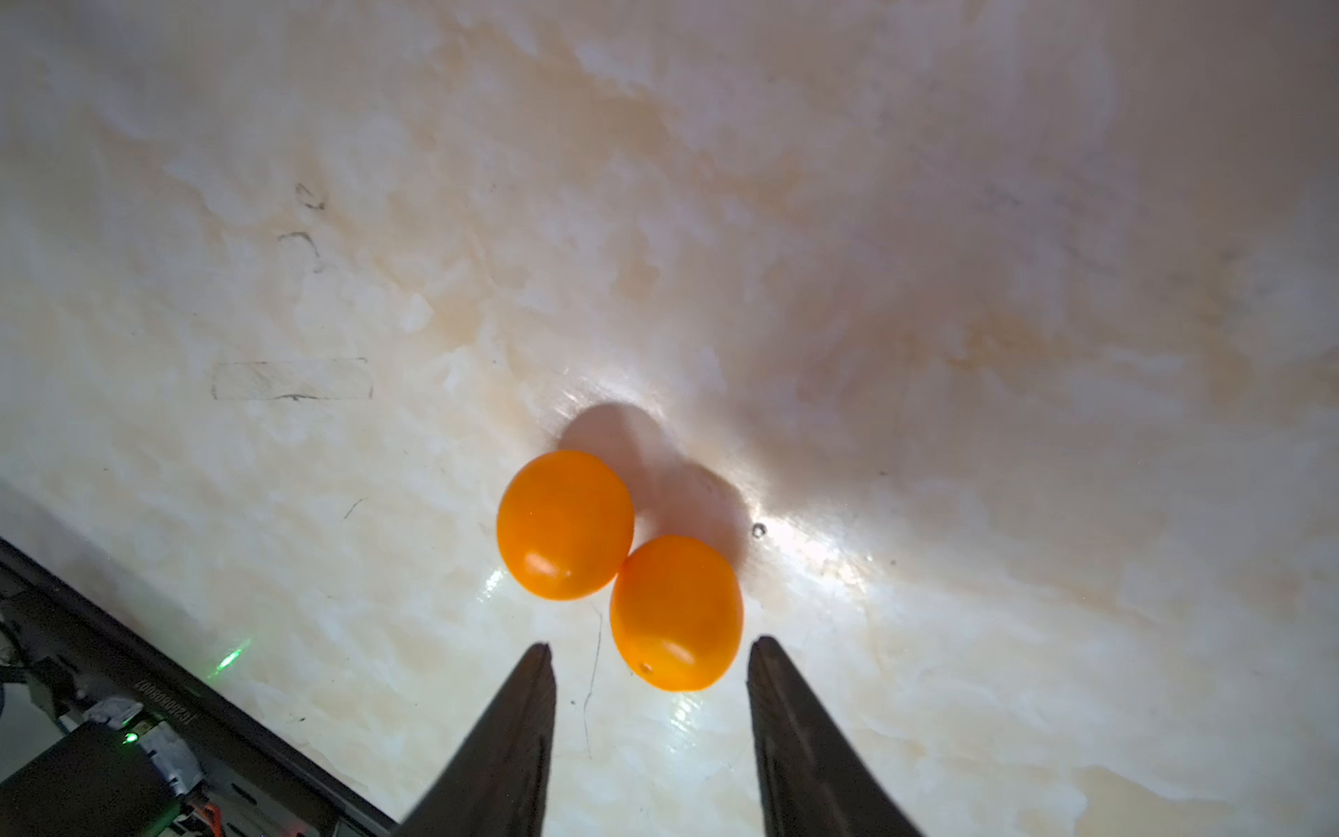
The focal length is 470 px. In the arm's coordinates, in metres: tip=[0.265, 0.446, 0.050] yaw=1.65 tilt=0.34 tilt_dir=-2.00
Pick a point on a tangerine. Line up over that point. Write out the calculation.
Tangerine: at (565, 513)
Going straight down, the gripper lands at: (659, 635)
Gap right in the picture ≈ -0.022 m
Gap up in the picture ≈ 0.023 m
Picture right, in the arm's axes = (cos(yaw), sin(yaw)) = (cos(1.65), sin(1.65)) = (-0.079, 0.997)
Picture up, in the arm's axes = (-sin(yaw), cos(yaw)) = (-0.997, -0.079)
Move = gap right × picture right + gap up × picture up = -0.022 × (-0.079, 0.997) + 0.023 × (-0.997, -0.079) = (-0.021, -0.024) m
New position = tip + move = (0.265, 0.446) + (-0.021, -0.024) = (0.244, 0.422) m
Distance to move = √((-0.021)² + (-0.024)²) = 0.032 m
Lined up to begin with (within 0.02 m)? 0.032 ≥ 0.02, so no
